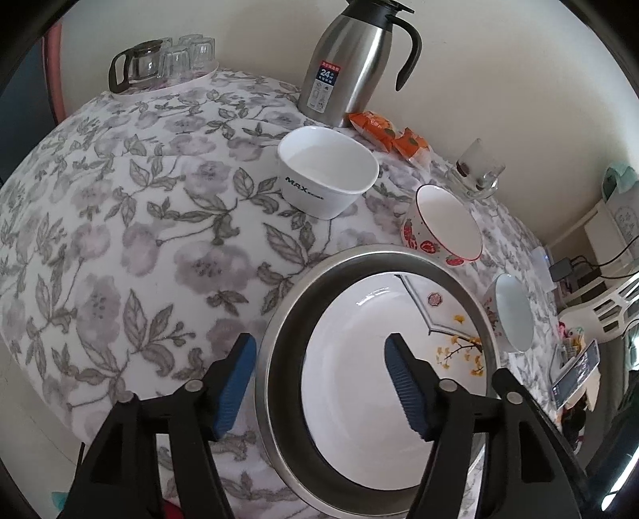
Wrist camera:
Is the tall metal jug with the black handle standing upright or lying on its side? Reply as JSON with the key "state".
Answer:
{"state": "upright"}
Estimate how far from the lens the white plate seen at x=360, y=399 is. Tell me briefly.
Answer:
Approximately 6.9 inches.
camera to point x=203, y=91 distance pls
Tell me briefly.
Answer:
It's about 13.6 inches away.
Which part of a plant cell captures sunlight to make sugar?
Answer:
The chloroplast
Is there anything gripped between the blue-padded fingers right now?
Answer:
No, the gripper is open and doesn't appear to be holding anything.
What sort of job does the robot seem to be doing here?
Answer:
Handling or sorting dishes
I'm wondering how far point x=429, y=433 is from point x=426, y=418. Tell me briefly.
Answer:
I'd say 0.2 inches.
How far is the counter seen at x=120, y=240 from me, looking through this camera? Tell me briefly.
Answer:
The camera is 7.6 inches from the counter seen at x=120, y=240.
